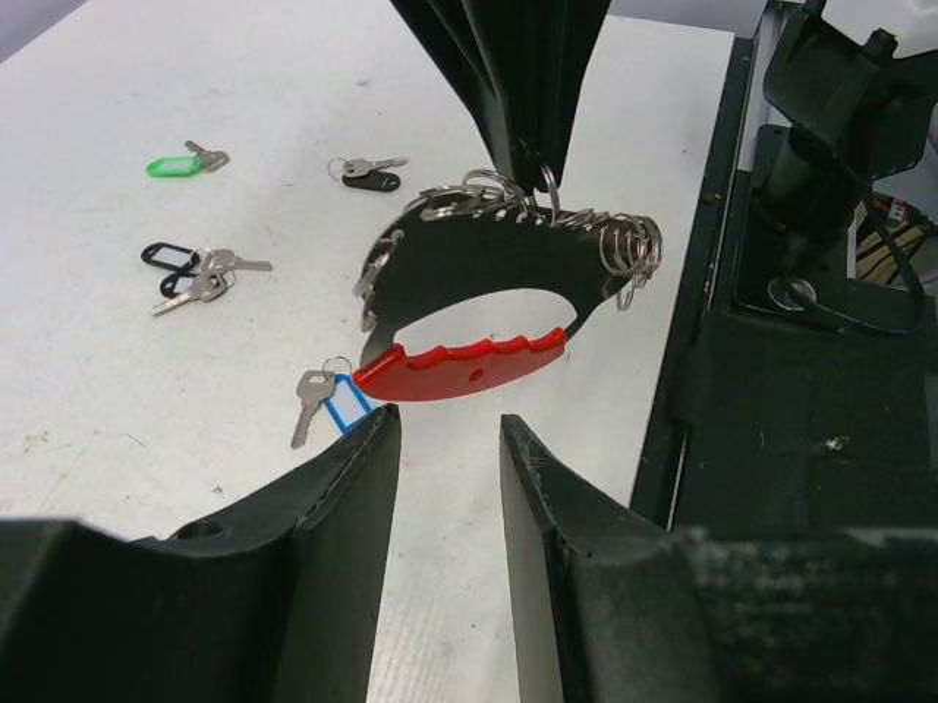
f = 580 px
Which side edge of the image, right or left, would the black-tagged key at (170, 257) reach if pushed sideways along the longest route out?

right

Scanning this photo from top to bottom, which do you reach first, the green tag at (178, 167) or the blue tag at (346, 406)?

the green tag

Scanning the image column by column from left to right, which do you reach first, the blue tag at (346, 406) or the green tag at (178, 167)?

the green tag

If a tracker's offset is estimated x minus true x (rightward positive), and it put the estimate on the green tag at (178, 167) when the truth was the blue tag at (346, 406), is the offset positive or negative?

negative

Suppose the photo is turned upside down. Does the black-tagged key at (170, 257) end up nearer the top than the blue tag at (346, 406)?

no

